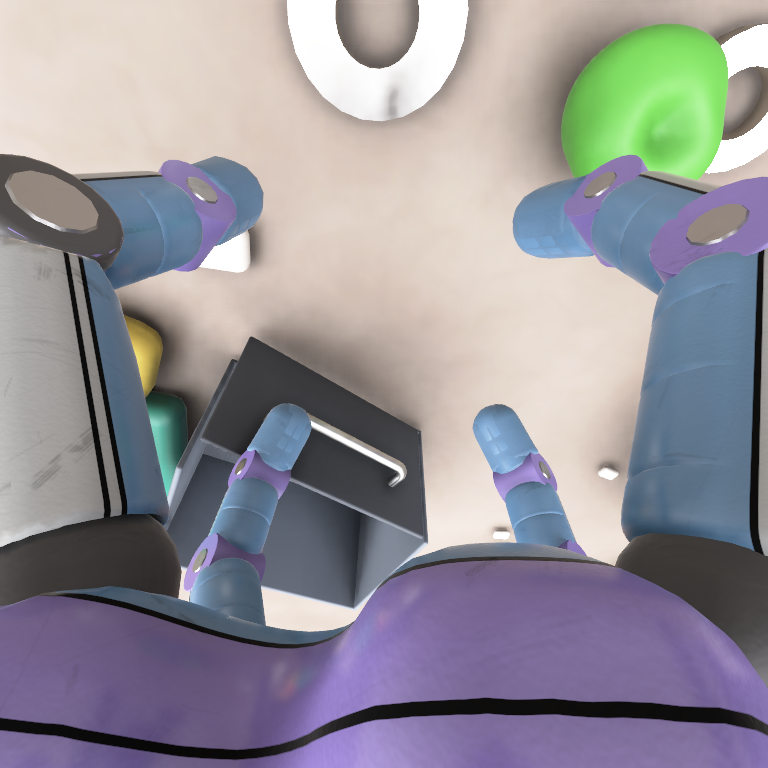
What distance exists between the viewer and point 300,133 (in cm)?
19.4

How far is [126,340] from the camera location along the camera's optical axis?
7.0 cm

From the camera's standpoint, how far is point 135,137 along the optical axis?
0.196 meters

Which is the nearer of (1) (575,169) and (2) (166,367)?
(1) (575,169)

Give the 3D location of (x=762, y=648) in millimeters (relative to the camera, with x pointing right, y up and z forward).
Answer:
(38, -26, 42)

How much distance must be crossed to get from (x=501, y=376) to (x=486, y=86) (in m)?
0.160

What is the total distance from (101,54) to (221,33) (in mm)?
52

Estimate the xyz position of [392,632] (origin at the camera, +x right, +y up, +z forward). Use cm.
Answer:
(0.1, -1.8, 3.1)

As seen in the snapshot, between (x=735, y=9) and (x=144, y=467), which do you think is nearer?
(x=144, y=467)

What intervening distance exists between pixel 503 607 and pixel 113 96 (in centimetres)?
24.7

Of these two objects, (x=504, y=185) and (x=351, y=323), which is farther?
(x=351, y=323)

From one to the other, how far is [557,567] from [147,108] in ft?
0.784

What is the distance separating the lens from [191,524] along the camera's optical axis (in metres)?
0.284

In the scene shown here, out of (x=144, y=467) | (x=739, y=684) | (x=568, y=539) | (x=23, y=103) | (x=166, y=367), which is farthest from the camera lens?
(x=166, y=367)

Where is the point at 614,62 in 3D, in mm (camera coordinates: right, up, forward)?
(80, 111, 147)

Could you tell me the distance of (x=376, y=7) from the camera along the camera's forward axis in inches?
6.55

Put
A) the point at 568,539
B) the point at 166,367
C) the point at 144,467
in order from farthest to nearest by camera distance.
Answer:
the point at 166,367 → the point at 568,539 → the point at 144,467

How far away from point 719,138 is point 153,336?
280 mm

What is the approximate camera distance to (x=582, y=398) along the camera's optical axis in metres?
0.290

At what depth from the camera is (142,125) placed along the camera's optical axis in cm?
19.3

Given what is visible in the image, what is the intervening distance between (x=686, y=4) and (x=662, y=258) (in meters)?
0.164

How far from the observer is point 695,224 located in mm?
76

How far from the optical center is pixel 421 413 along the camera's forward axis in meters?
0.302
